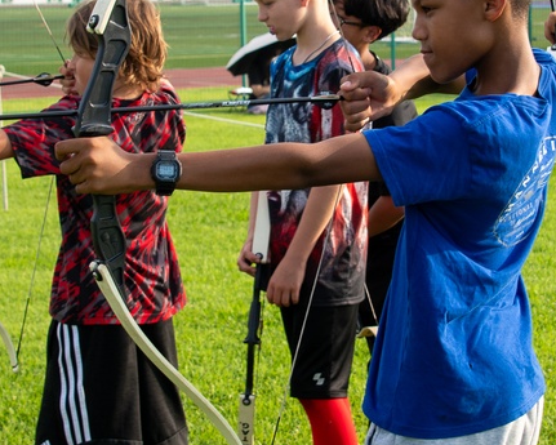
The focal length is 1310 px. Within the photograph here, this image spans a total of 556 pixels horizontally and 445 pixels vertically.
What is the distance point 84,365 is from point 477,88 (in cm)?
137

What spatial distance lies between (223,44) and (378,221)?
2785 cm

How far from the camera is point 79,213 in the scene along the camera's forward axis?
10.7ft

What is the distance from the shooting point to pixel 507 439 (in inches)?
94.8

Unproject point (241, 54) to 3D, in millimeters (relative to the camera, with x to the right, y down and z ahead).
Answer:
(-356, -1652, 12855)

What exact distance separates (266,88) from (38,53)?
15.6 metres

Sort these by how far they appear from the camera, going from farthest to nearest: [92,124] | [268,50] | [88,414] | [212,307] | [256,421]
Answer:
1. [268,50]
2. [212,307]
3. [256,421]
4. [88,414]
5. [92,124]

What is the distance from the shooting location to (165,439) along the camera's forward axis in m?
3.38

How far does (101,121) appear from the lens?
231cm

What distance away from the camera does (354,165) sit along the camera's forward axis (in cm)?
222

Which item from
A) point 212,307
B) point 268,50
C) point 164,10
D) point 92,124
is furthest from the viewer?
point 164,10

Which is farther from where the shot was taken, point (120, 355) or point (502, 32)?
point (120, 355)

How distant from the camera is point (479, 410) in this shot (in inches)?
91.9

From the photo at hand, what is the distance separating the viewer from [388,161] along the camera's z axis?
2.19 meters

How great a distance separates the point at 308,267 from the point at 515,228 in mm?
1528

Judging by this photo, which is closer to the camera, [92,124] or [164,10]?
[92,124]

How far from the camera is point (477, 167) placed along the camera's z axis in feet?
7.32

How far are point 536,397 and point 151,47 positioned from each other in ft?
4.42

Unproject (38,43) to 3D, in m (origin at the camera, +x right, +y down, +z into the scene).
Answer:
(-5.73, -4.29, 31.13)

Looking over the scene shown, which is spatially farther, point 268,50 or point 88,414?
point 268,50

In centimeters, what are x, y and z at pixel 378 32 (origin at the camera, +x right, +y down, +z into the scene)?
(32, -60, 413)

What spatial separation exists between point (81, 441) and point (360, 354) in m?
2.64

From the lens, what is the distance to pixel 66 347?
3320mm
